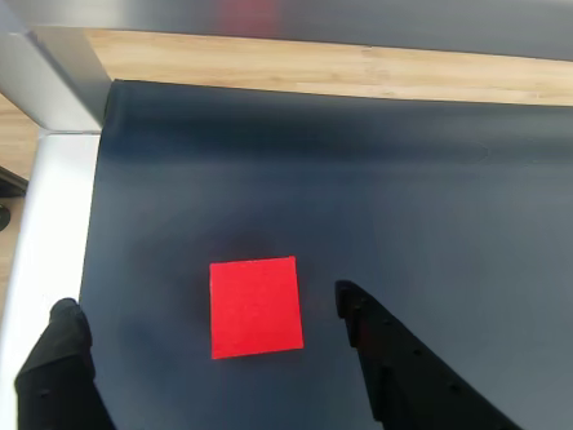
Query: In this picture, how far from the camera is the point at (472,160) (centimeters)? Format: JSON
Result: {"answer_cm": 19.8}
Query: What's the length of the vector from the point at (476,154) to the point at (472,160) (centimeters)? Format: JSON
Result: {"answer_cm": 0.5}
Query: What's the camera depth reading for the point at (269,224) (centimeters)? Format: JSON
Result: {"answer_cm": 17.8}
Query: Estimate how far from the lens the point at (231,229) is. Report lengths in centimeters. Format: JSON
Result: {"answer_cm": 17.5}
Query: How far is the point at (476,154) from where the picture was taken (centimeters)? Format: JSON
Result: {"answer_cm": 19.9}
